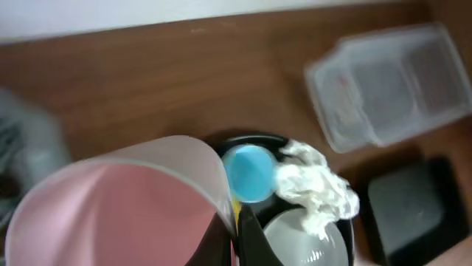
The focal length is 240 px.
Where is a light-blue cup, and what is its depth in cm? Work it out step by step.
Pixel: (249, 162)
Edge pixels: (245, 144), (260, 201)
Span in the image = √((260 - 245)² + (201 - 144)²) = 59 px
Actual span ≈ 7.9 cm
Depth = focal length · actual span / span in the image = 240 · 7.9 / 59 = 32.1 cm
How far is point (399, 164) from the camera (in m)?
0.53
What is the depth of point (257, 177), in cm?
33.7
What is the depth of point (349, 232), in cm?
43.4
